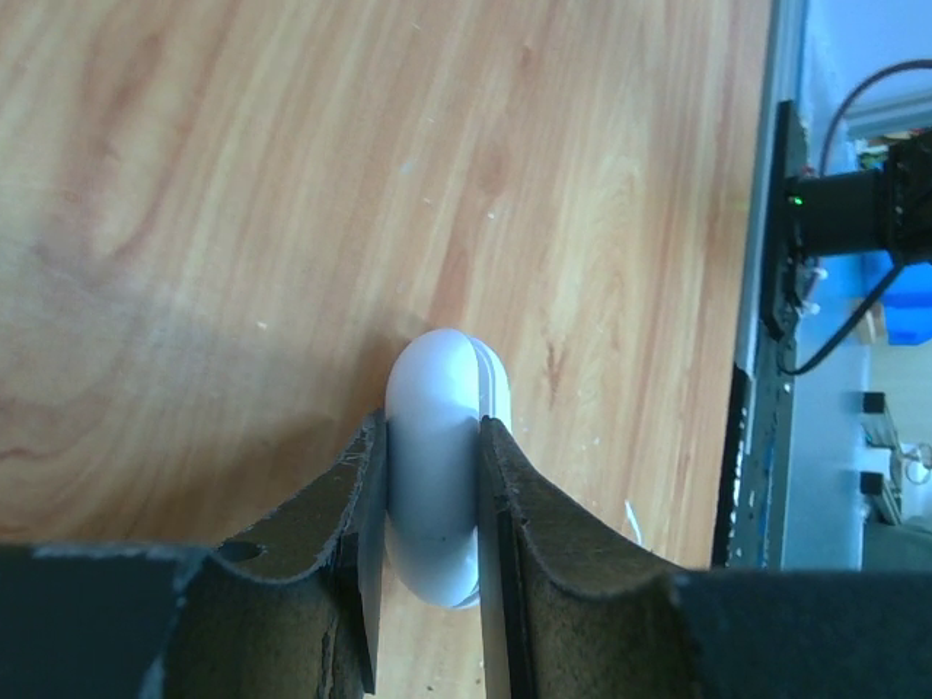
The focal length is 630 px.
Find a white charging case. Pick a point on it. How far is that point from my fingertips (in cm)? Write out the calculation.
Where the fingertips would meet: at (434, 429), depth ≈ 14.9 cm
White charging case: at (449, 389), depth ≈ 14.4 cm
Forward = object depth - fingertip depth = 14.4 - 14.9 = -0.5 cm
Right of the fingertips ≈ 0.3 cm
Down from the fingertips ≈ -1.0 cm
Straight-line distance = sqrt(forward^2 + right^2 + down^2) = sqrt((-0.5)^2 + 0.3^2 + (-1.0)^2) = 1.2 cm
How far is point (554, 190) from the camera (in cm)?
23.4
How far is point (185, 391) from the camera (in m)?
0.125
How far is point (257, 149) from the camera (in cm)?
13.8
